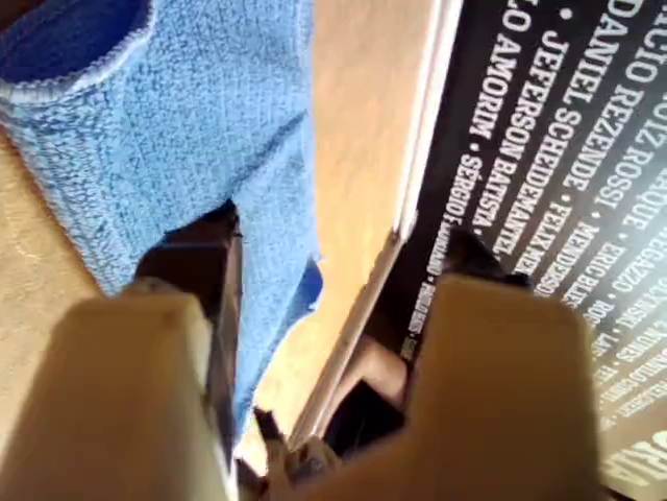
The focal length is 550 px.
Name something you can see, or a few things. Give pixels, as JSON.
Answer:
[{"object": "cloth", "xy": [188, 136]}]

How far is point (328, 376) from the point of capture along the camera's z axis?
717 millimetres
